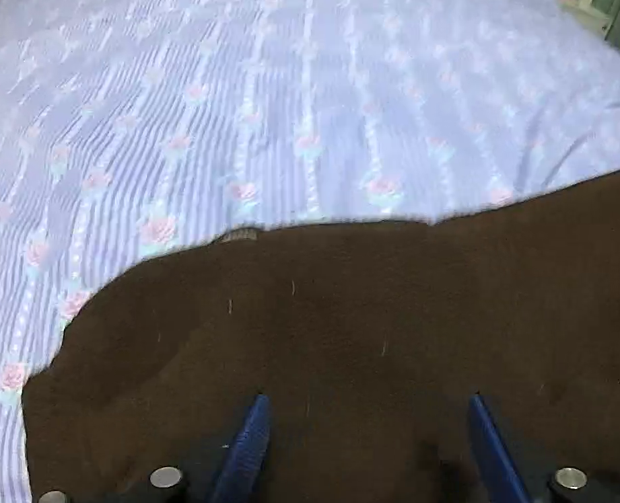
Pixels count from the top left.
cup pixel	No cup visible.
